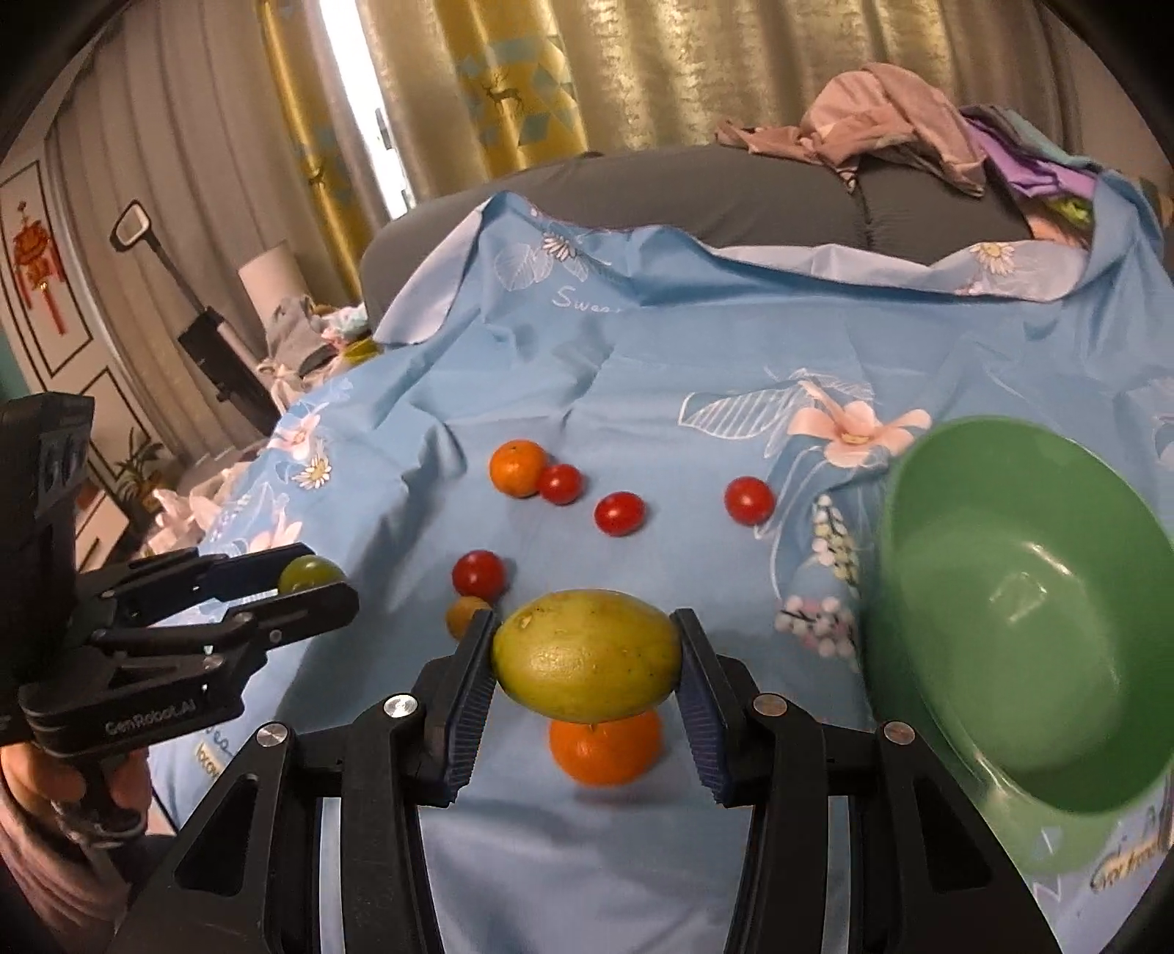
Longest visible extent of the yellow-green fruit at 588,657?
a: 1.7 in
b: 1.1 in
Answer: a
